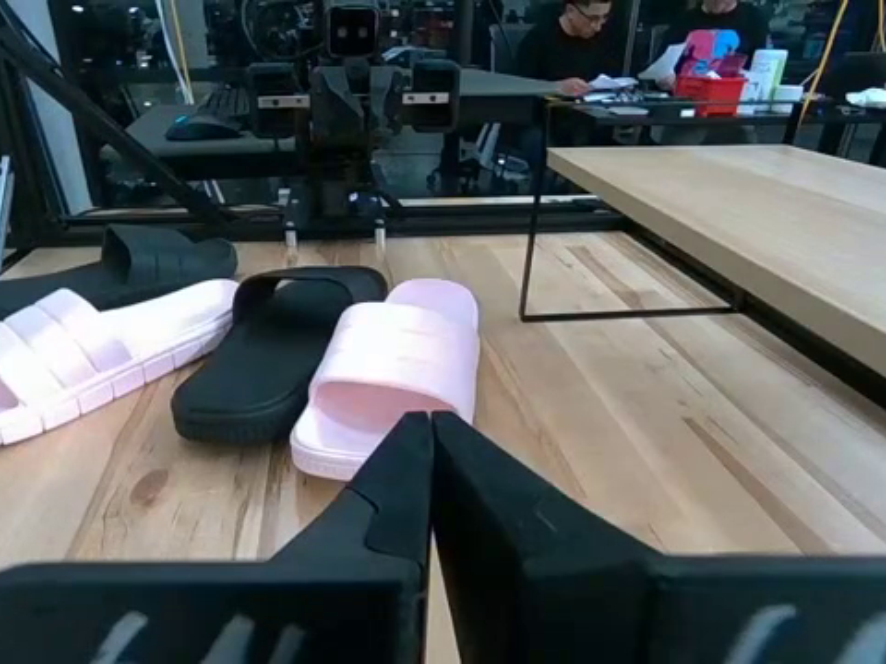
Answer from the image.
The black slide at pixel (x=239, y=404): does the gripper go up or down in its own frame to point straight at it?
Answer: Go down.
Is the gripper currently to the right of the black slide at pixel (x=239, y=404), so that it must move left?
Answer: Yes
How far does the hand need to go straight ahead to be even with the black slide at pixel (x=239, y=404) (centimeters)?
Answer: The black slide at pixel (x=239, y=404): 22.2 cm.
